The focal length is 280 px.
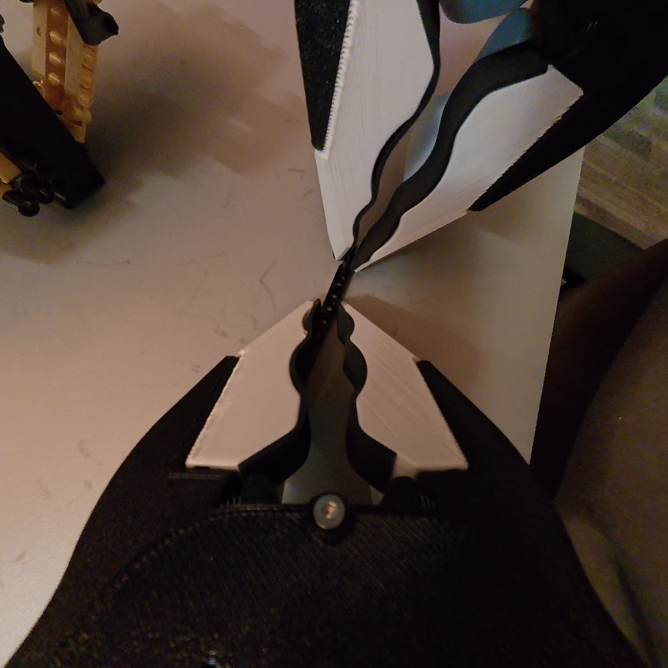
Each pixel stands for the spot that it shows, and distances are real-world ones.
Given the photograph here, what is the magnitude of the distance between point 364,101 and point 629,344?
7.11 inches

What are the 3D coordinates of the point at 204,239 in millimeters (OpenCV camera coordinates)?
(-71, -52, 153)

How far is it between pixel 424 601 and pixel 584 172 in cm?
205.8

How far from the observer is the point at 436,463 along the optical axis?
6.4 centimetres

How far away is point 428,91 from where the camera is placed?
0.252 feet

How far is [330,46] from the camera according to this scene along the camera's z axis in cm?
7.0

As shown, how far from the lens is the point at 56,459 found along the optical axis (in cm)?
11.6

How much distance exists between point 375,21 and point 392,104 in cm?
1.8

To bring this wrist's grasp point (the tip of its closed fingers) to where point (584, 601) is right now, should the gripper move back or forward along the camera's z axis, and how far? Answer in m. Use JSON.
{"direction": "back", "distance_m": 0.108}

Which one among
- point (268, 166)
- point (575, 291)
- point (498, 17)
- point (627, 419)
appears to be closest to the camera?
point (627, 419)

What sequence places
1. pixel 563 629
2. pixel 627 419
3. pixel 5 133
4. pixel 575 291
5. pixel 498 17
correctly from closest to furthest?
pixel 563 629
pixel 5 133
pixel 627 419
pixel 575 291
pixel 498 17

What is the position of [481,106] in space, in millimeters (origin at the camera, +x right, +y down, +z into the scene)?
(41, -63, 77)

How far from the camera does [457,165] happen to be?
0.092 meters

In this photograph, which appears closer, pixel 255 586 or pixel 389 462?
pixel 255 586

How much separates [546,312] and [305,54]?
200 millimetres

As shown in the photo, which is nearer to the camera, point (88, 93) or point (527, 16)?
point (527, 16)

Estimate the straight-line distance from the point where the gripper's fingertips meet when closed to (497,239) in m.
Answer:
0.134

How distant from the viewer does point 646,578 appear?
0.107 metres

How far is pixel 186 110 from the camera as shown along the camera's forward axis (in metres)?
0.170

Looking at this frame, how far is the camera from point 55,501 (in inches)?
4.44

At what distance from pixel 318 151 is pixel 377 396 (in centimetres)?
8.3

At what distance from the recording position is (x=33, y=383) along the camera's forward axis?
0.397 ft

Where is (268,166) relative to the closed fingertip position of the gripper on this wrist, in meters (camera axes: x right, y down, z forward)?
(-0.040, -0.089, 0.020)

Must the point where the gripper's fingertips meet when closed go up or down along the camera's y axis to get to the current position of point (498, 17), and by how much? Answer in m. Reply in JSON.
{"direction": "up", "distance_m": 0.279}

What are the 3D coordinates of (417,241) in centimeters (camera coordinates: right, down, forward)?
(5.5, -6.0, 18.3)

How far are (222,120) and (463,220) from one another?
0.169m

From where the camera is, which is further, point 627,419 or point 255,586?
point 627,419
